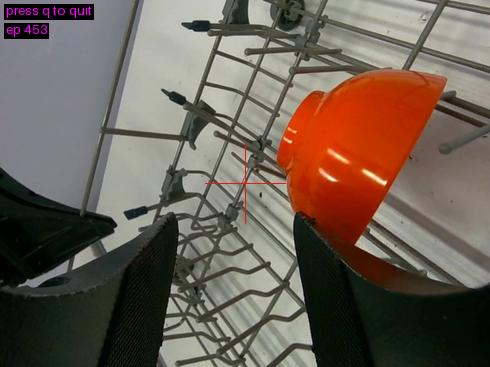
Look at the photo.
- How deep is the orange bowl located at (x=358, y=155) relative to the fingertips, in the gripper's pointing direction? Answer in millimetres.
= 8
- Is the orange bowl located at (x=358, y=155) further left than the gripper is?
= No.
